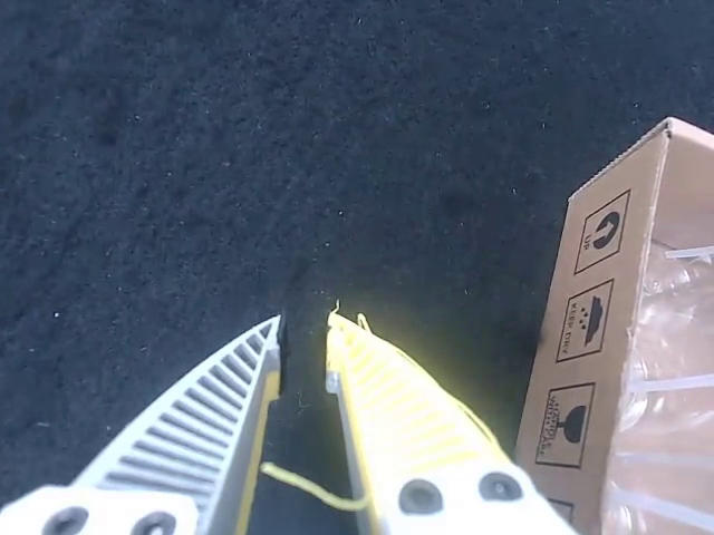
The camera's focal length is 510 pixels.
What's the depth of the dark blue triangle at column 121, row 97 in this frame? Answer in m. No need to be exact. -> I don't see any dark blue triangle in this image.
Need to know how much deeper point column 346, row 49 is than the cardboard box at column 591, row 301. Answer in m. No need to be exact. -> ~0.06 m
